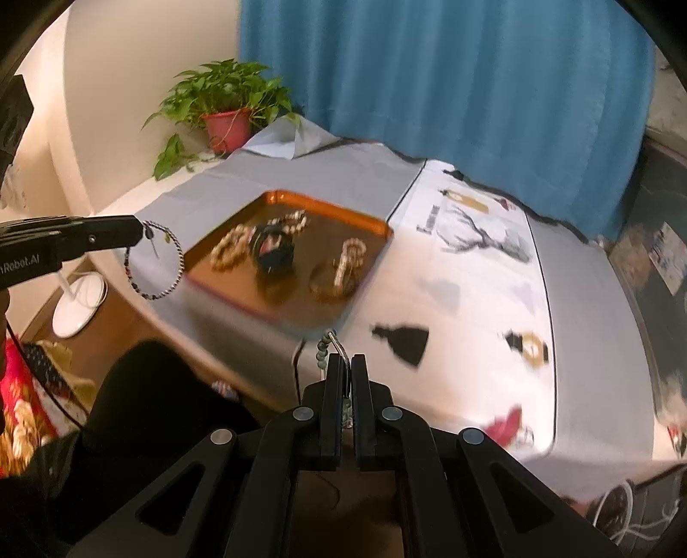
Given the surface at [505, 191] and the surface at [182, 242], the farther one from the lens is the surface at [505, 191].
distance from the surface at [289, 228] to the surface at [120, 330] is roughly 94.8 centimeters
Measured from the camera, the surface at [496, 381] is 25.6 centimeters away.
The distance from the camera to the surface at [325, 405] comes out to 8.5 centimeters.
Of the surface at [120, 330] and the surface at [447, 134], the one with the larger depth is the surface at [120, 330].
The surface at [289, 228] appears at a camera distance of 40.5 centimeters.
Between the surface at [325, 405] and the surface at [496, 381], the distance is 25.8 centimeters.
